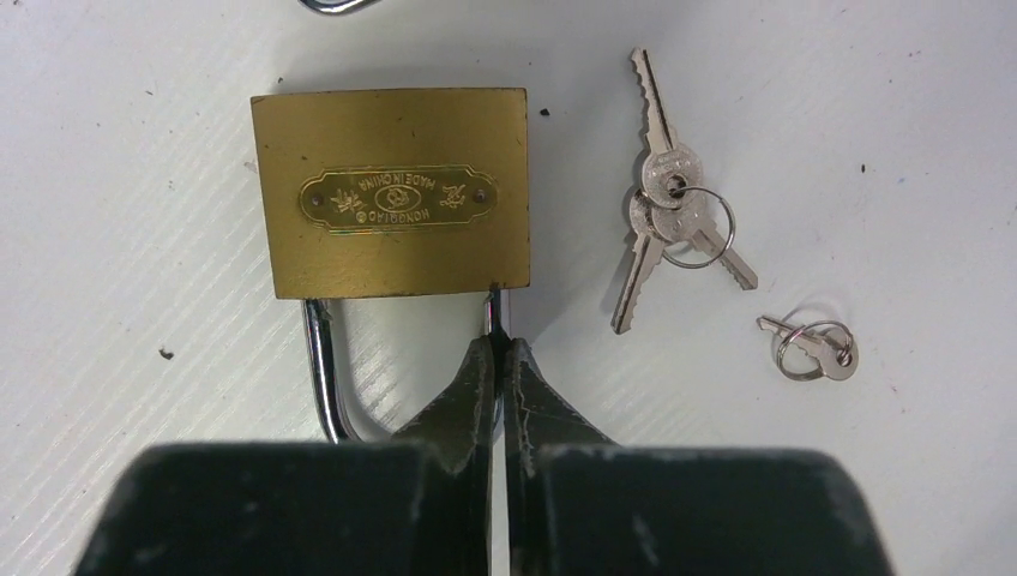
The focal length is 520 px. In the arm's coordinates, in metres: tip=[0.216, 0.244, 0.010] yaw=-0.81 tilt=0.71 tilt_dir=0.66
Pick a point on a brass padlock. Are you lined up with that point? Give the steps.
Brass padlock: at (393, 165)
Where the gripper would land if lowered vertically: (499, 344)
Gap right in the picture ≈ -0.025 m
Gap up in the picture ≈ 0.050 m
Picture right, in the arm's axes = (cos(yaw), sin(yaw)) = (cos(-0.81), sin(-0.81)) = (0.689, -0.724)
Picture up, in the arm's axes = (-sin(yaw), cos(yaw)) = (0.724, 0.689)
Move = gap right × picture right + gap up × picture up = -0.025 × (0.689, -0.724) + 0.050 × (0.724, 0.689) = (0.019, 0.053) m
Target = tip + move = (0.216, 0.244) + (0.019, 0.053) = (0.235, 0.297) m
Length of the move = √(0.019² + 0.053²) = 0.056 m
Lined up (within 0.02 m)? 0.056 ≥ 0.02, so no
